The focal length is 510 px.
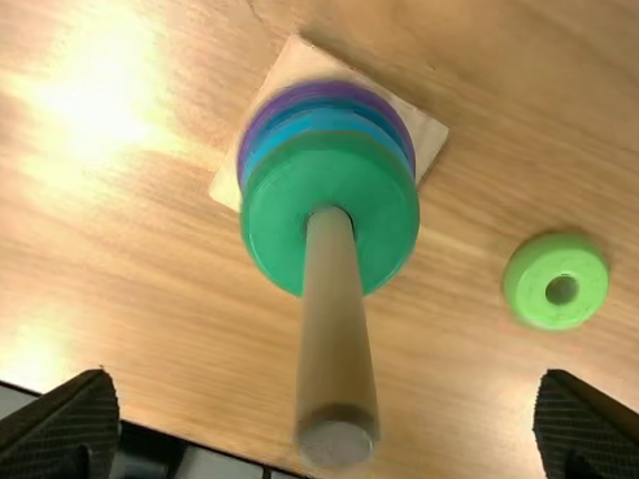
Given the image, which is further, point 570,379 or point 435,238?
point 435,238

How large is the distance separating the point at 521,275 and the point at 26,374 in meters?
0.289

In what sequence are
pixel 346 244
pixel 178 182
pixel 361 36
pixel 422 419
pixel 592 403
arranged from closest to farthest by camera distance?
pixel 592 403 → pixel 346 244 → pixel 361 36 → pixel 178 182 → pixel 422 419

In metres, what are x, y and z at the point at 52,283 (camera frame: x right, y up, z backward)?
(-0.147, -0.024, -0.280)

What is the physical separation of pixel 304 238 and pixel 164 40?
5.16 inches

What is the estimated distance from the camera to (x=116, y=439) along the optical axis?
10.1 centimetres

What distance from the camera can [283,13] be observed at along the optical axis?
22.2 centimetres

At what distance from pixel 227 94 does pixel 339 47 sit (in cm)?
5.7

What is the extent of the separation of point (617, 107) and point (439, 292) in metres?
0.129

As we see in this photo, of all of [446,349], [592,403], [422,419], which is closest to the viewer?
[592,403]

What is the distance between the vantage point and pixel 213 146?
9.74 inches

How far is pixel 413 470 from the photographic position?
0.337 metres

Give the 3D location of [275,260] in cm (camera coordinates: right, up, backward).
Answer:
(-1.4, -0.7, -16.5)

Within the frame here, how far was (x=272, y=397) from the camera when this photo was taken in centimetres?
31.2

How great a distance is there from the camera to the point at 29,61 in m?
0.231

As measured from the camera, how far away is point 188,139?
0.246 metres

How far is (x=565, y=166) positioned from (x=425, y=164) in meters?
0.078

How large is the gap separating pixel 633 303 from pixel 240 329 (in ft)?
0.734

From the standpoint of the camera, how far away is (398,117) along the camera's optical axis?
8.41 inches

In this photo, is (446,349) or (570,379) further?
(446,349)

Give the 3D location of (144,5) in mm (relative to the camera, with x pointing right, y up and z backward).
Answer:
(-79, 105, -221)

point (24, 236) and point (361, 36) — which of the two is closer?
point (361, 36)

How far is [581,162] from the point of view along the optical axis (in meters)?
0.251
